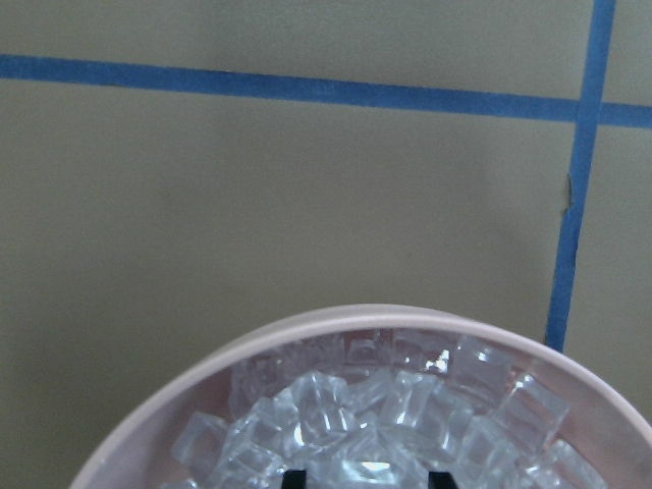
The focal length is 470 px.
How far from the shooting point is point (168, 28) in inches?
7.90

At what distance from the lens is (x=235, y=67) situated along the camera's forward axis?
0.20 metres

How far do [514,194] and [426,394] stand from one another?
0.10 meters

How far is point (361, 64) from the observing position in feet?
0.68

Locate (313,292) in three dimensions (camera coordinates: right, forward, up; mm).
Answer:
(-7, 221, -24)

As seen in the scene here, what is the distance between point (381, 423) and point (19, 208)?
0.18 meters

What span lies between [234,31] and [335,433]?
0.17 m

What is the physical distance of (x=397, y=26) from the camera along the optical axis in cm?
20.5

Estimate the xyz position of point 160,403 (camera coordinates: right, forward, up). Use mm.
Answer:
(-44, 124, -42)

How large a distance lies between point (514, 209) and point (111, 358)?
0.20m

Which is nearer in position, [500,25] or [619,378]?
[500,25]

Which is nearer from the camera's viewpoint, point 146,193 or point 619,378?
point 146,193

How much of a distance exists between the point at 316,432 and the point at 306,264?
77mm

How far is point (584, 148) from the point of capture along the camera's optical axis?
21.7 centimetres

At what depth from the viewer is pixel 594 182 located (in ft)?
0.72

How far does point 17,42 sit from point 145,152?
0.226ft

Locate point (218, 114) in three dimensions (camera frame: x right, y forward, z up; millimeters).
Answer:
(-48, 207, 56)

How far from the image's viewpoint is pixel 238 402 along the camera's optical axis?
0.18 m

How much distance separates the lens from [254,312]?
0.726 feet

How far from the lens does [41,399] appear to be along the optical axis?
223mm
